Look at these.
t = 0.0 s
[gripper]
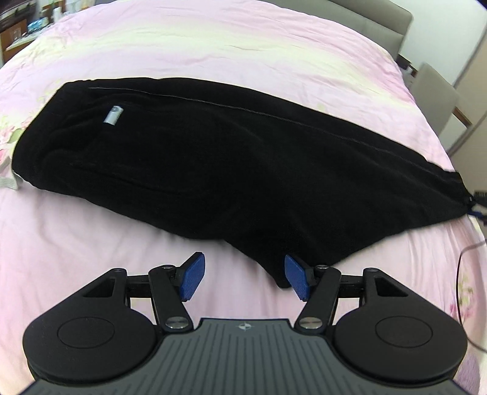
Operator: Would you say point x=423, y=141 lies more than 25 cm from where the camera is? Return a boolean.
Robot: True
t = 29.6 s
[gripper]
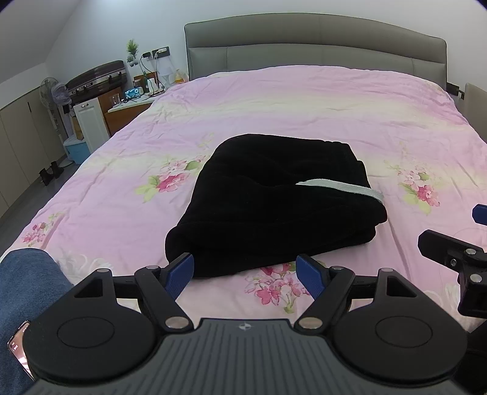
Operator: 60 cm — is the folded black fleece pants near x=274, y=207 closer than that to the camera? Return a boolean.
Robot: True
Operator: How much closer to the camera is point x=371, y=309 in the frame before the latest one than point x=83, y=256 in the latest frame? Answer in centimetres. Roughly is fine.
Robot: 28 cm
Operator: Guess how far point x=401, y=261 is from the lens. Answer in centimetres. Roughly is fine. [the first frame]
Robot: 30 cm
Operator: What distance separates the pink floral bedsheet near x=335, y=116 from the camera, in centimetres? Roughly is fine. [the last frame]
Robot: 67 cm
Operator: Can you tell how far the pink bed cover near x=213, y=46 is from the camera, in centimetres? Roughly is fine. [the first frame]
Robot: 48 cm
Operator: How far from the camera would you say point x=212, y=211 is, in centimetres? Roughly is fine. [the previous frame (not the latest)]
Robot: 25 cm
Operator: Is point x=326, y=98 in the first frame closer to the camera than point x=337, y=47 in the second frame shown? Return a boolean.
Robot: True
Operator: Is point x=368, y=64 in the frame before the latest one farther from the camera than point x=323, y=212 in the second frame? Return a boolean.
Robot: True
